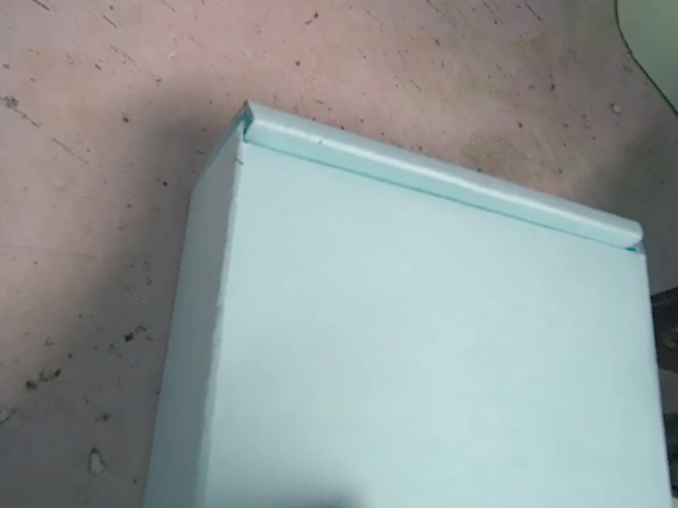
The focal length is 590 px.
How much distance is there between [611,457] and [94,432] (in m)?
0.109

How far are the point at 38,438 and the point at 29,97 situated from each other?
0.073m

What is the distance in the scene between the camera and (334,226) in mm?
115

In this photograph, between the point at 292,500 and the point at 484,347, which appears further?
the point at 484,347

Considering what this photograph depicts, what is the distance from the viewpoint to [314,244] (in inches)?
4.40

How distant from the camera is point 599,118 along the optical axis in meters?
0.223

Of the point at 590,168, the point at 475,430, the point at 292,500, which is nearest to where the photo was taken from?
the point at 292,500

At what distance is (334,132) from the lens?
12.0 centimetres

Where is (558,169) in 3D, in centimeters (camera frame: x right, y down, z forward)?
(7.2, -2.6, 20.7)

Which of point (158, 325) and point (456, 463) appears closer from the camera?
point (456, 463)

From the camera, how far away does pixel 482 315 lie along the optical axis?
12.6 centimetres

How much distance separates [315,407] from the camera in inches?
4.05

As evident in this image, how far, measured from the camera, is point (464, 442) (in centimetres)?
11.5

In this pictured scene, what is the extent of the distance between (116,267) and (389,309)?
6.4cm

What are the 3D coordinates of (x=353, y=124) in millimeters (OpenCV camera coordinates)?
(3, -35, 173)

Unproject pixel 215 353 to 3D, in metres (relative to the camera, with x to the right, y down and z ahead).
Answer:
(-0.021, 0.016, 0.098)

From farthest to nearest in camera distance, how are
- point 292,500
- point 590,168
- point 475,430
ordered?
point 590,168
point 475,430
point 292,500

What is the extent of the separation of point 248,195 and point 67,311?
0.052 metres

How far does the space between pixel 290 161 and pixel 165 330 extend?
0.050m

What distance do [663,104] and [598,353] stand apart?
14.3 cm

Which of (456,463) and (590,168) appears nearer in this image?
(456,463)

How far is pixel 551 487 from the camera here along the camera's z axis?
0.122m

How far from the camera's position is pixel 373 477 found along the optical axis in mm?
104
